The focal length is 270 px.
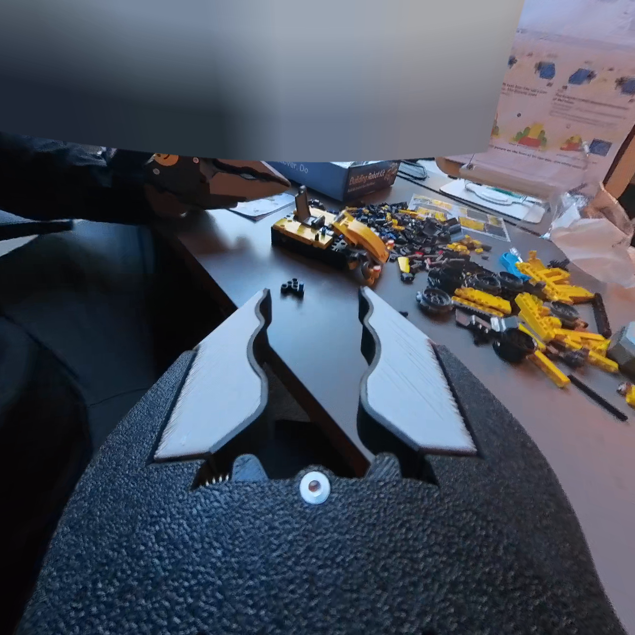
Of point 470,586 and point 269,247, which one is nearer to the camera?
point 470,586

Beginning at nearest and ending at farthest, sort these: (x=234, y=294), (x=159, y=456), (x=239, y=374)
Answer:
(x=159, y=456) → (x=239, y=374) → (x=234, y=294)

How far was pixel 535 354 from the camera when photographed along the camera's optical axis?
0.838 ft

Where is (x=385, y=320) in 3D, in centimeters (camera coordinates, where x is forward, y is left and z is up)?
(10.8, -2.8, -0.1)

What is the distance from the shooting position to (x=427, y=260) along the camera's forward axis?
0.37 metres

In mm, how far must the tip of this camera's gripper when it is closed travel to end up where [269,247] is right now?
215

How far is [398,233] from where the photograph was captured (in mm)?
425

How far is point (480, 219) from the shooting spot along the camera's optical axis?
0.54 m

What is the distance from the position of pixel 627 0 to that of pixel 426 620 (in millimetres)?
891

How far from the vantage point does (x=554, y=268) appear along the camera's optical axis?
1.294ft

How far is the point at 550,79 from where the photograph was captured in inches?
19.00

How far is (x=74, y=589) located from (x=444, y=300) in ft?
1.04

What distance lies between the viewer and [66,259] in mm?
327

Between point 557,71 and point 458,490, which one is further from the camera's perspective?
point 557,71

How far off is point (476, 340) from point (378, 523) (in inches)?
10.34

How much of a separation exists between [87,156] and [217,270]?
0.19m

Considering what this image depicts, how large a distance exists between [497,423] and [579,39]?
2.541 ft

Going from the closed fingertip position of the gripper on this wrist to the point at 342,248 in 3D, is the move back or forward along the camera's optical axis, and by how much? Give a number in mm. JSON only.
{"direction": "forward", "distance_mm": 155}

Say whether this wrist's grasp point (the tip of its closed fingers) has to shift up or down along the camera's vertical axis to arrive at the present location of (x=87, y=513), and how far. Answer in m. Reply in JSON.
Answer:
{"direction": "down", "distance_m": 0.052}

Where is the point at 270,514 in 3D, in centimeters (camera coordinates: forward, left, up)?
(4.8, 0.8, -3.5)

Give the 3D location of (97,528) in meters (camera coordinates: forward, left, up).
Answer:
(0.049, 0.041, -0.039)

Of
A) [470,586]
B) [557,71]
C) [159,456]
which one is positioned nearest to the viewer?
[470,586]

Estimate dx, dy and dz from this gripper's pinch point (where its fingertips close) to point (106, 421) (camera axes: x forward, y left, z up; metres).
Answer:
(0.067, 0.174, -0.100)

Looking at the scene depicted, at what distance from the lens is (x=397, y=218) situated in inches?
17.67

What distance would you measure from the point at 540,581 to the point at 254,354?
8.1 centimetres

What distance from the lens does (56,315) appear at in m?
0.28

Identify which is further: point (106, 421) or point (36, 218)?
point (36, 218)
